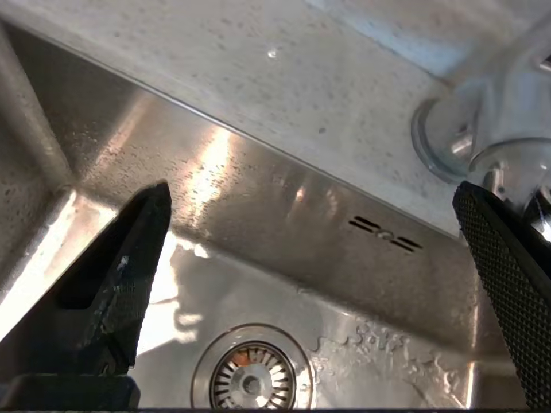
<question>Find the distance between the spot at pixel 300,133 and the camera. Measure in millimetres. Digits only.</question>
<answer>182</answer>
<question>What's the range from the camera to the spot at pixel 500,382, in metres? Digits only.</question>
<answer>0.338</answer>
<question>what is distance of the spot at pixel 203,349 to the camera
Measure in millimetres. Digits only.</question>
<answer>331</answer>
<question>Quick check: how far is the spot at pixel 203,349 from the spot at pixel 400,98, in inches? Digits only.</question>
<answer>10.2</answer>
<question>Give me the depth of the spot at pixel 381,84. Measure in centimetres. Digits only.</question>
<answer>20.5</answer>
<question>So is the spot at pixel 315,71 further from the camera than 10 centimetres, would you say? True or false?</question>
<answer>true</answer>
